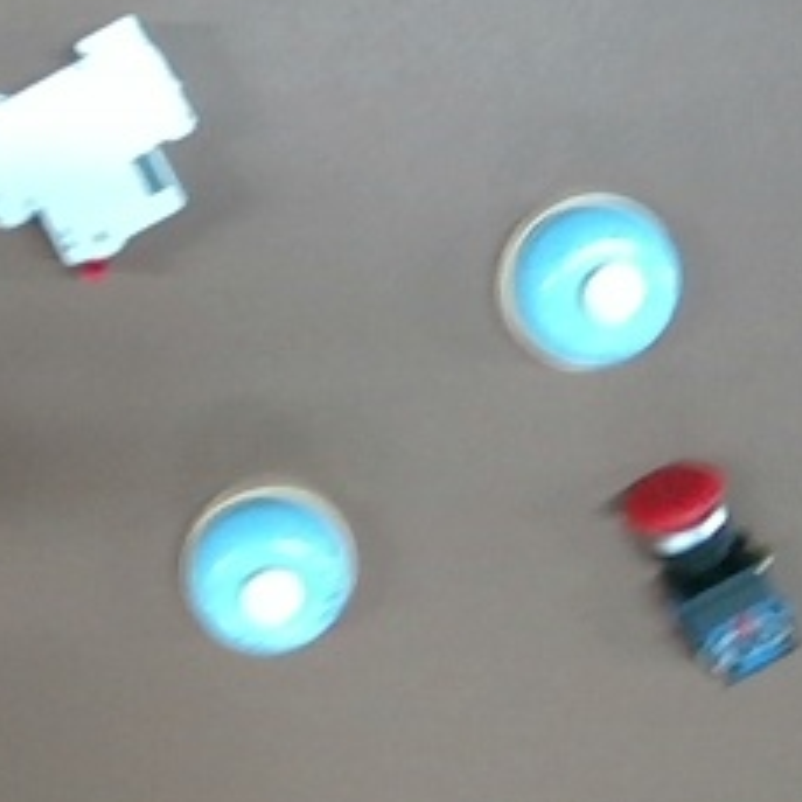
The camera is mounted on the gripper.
1. 6 inches wide hole, the blue dome-shaped bell located at 590,271 pass or not
yes
